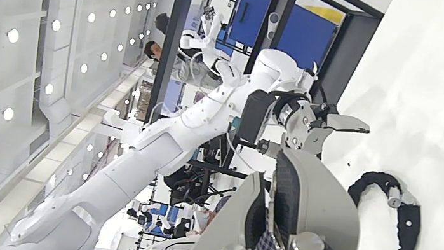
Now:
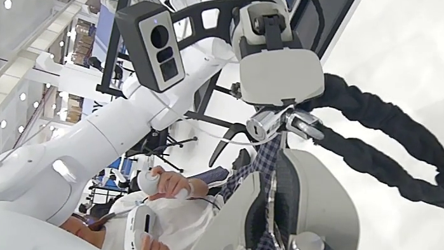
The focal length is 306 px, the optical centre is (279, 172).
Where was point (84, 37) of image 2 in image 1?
[147, 96]
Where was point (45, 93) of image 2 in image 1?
[109, 145]
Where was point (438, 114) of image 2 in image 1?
[413, 174]
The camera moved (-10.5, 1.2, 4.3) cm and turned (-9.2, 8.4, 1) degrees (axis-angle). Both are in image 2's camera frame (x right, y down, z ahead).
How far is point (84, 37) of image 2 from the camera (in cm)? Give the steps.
Same point in image 1: (147, 96)
Lens distortion: too large to triangulate
Depth ≈ 556.9 cm
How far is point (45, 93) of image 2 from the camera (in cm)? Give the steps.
Same point in image 1: (109, 145)
Lens distortion: too large to triangulate
Depth ≈ 558.7 cm
